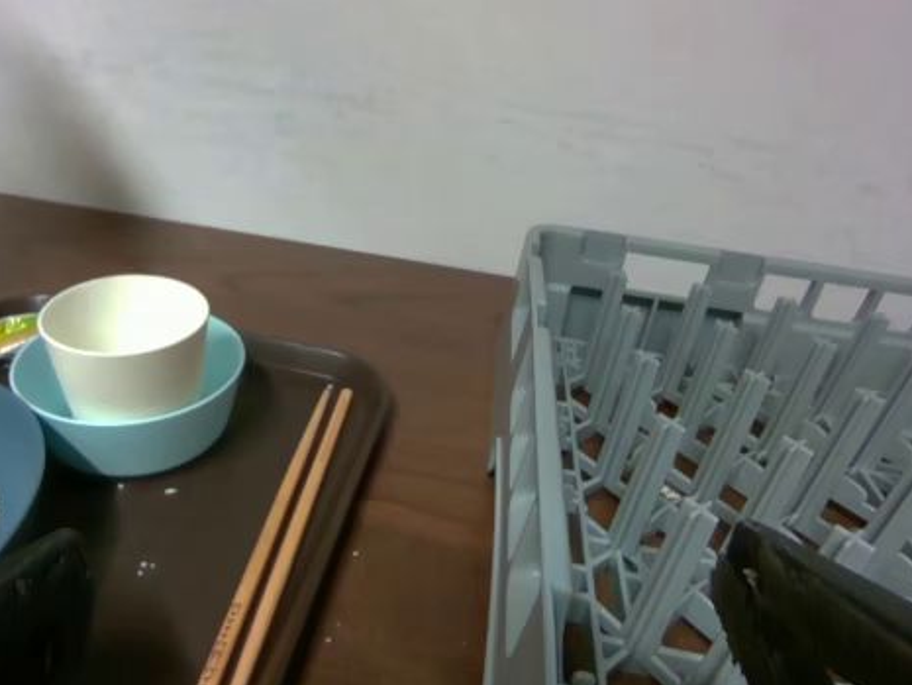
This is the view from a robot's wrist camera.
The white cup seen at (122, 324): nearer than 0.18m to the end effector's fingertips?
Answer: nope
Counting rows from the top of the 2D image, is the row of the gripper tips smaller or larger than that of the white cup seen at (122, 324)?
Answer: The row number is larger for the gripper tips.
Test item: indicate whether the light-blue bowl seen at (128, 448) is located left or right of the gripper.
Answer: Looks like left.
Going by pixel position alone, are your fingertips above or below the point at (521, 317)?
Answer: The fingertips appear below the point at (521, 317) in the camera image.
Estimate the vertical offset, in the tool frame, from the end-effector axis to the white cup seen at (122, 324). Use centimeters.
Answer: In the gripper frame, the vertical correction needed to align with the white cup seen at (122, 324) is 5.4cm down.
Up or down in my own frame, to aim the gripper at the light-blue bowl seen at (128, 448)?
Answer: Go down.
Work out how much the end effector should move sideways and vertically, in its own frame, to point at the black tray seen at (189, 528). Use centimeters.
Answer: The gripper should go 10.0cm to the left and 13.5cm down.
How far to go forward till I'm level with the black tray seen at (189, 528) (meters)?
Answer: Roughly 0.170m ahead of the tips.
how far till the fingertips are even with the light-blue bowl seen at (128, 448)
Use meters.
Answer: 0.182m.
